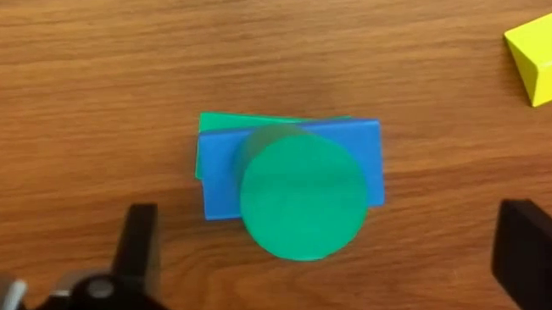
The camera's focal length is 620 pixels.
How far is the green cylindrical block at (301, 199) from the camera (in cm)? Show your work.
Real size ~ 3.1 cm
Endpoints: (301, 128), (301, 260)
Size in the image = 260 - 128 = 132 px
Distance from the camera = focal length * real size / size in the image = 620 * 3.1 / 132 = 14.6 cm
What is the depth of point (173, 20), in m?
0.312
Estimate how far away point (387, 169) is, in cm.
31.6
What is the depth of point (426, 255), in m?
0.320
